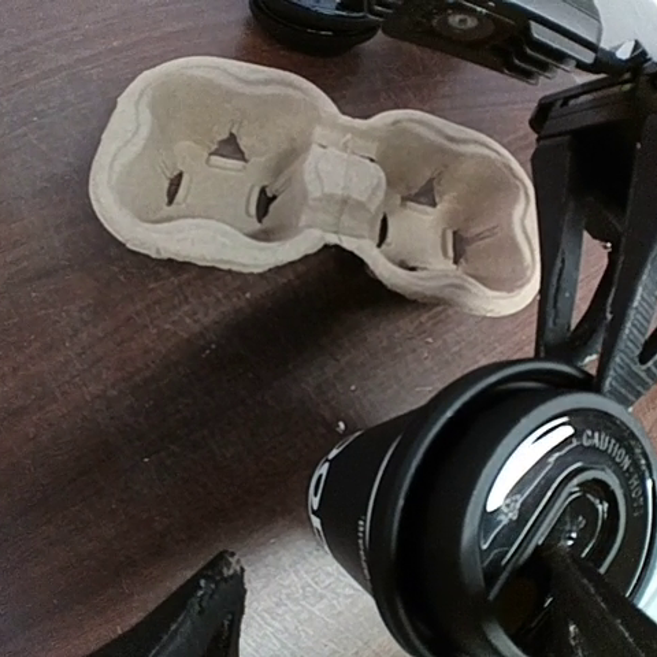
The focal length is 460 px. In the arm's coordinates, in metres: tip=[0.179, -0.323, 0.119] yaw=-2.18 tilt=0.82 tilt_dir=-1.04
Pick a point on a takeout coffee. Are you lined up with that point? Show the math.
Takeout coffee: at (396, 508)
Where the gripper would land, going straight down: (399, 581)
Offset right in the picture ≈ -0.003 m
Offset up in the picture ≈ 0.017 m
Picture right, in the arm's axes = (cos(yaw), sin(yaw)) = (cos(-2.18), sin(-2.18)) = (-0.572, -0.820)
Picture up, in the arm's axes = (-sin(yaw), cos(yaw)) = (0.820, -0.572)
Move = offset right · picture right + offset up · picture up = -0.003 · (-0.572, -0.820) + 0.017 · (0.820, -0.572) = (0.016, -0.007) m
Target = tip + move = (0.179, -0.323) + (0.016, -0.007) = (0.195, -0.330) m
Distance to move = √(0.016² + (-0.007)²) = 0.017 m
Lined up (within 0.02 m)? 0.017 < 0.02, so yes
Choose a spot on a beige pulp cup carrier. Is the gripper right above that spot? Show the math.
Beige pulp cup carrier: at (315, 179)
Where the gripper would land, going straight down: (399, 581)
Offset right in the picture ≈ -0.012 m
Offset up in the picture ≈ 0.144 m
Picture right, in the arm's axes = (cos(yaw), sin(yaw)) = (cos(-2.18), sin(-2.18)) = (-0.572, -0.820)
Picture up, in the arm's axes = (-sin(yaw), cos(yaw)) = (0.820, -0.572)
Move = offset right · picture right + offset up · picture up = -0.012 · (-0.572, -0.820) + 0.144 · (0.820, -0.572) = (0.125, -0.073) m
Target = tip + move = (0.179, -0.323) + (0.125, -0.073) = (0.304, -0.396) m
Distance to move = √(0.125² + (-0.073)²) = 0.145 m
Lined up (within 0.02 m)? 0.145 ≥ 0.02, so no
